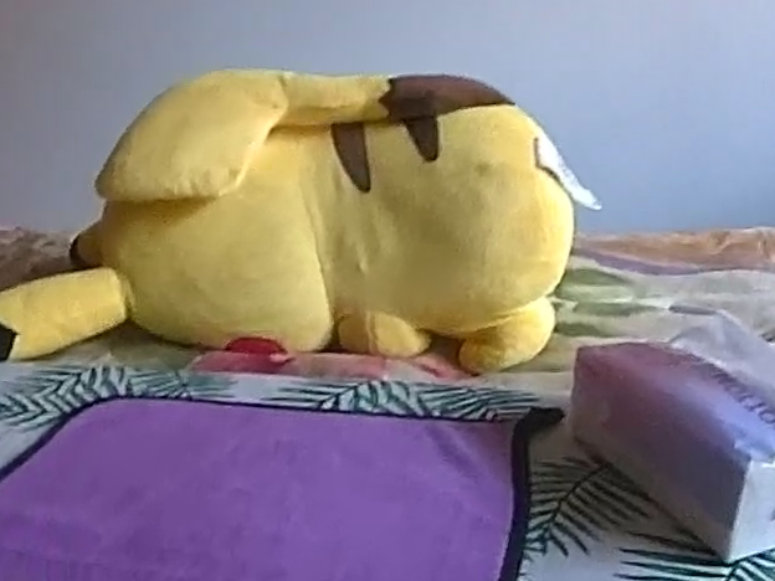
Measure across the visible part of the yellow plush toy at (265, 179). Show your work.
Physical size ≈ 20.2 cm
Edge pixels: (263, 337), (267, 71)
Size in the image = √((267 − 263)² + (337 − 71)²) = 266 px
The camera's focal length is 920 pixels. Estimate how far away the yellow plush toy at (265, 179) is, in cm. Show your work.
Depth = focal length × physical size / size in the image = 920 × 20.2 / 266 = 69.9 cm
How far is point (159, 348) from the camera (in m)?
0.681
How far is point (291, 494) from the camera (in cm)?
44.5
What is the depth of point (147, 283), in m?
0.662
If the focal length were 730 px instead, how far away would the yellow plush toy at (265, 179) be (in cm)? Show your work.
Depth = focal length × physical size / size in the image = 730 × 20.2 / 266 = 55.4 cm
